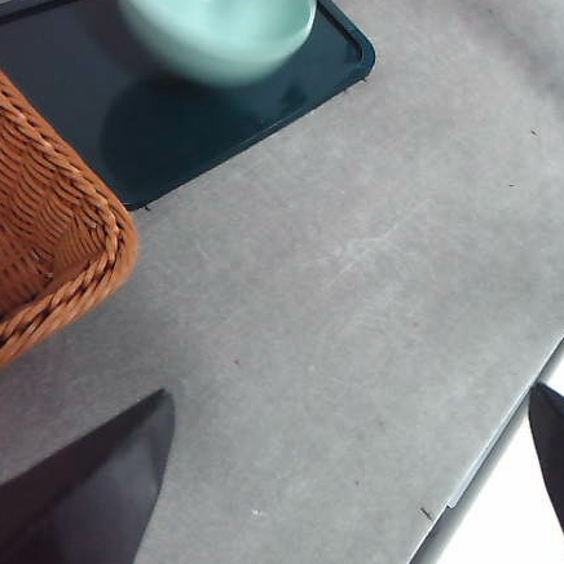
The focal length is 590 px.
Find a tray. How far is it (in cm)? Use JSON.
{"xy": [189, 120], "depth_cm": 39.9}
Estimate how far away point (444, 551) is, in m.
0.338
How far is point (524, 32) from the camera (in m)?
0.600
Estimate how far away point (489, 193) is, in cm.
48.1
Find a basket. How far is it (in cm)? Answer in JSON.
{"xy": [8, 236], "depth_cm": 31.6}
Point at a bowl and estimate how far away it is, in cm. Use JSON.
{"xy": [214, 8], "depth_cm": 41.7}
